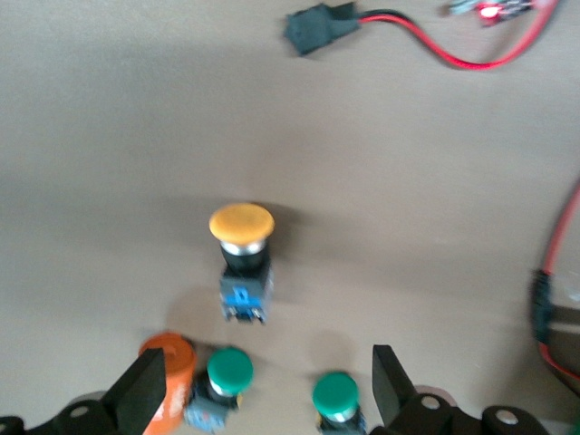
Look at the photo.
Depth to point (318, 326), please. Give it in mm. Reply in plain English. The distance between the lens and point (318, 326) is 282 millimeters.
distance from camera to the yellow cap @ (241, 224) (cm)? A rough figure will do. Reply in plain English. Along the camera's viewing axis, the yellow cap @ (241, 224) is 22 centimeters out.
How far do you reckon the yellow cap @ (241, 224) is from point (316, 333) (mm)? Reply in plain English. The real-world distance between the yellow cap @ (241, 224) and point (316, 333) is approximately 124 millimeters.
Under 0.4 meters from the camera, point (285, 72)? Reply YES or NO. YES
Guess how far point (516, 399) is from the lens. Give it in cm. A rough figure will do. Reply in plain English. Measured from the camera, point (516, 399) is 29 centimeters away.
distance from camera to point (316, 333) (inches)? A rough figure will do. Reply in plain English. The estimated depth of point (316, 333) from the camera is 11 inches.
